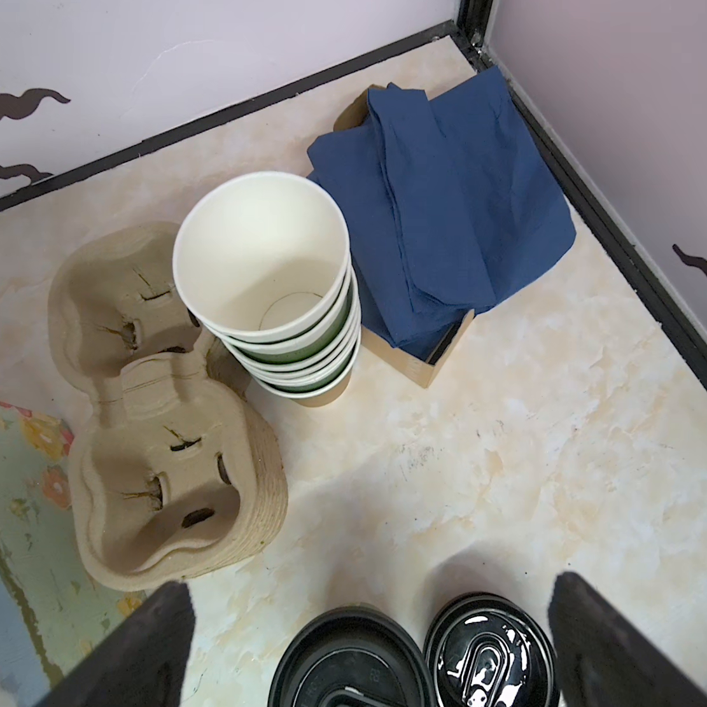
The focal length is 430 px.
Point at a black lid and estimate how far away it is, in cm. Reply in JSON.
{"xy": [350, 698], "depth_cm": 21.7}
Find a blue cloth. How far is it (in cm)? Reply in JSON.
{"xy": [439, 181], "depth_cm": 38.3}
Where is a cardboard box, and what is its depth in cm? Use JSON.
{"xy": [417, 369], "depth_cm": 35.6}
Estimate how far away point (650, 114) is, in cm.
41.2
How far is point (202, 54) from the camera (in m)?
0.474
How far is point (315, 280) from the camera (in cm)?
30.5
